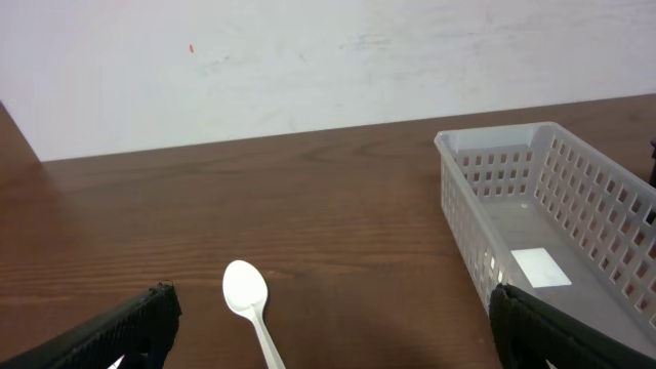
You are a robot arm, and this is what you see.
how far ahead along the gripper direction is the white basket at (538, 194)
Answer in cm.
24.0 cm

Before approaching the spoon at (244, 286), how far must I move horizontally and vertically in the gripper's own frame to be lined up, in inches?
left 3.2 in; down 5.9 in

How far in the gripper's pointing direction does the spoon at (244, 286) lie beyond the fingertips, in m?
0.167 m

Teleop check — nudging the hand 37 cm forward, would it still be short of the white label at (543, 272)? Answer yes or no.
no

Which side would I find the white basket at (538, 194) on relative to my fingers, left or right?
right

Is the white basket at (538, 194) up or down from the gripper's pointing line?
down

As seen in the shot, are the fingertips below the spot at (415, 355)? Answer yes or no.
no

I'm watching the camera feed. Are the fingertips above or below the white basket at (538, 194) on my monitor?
below

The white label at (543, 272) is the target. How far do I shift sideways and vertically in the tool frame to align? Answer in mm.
right 189 mm; down 126 mm

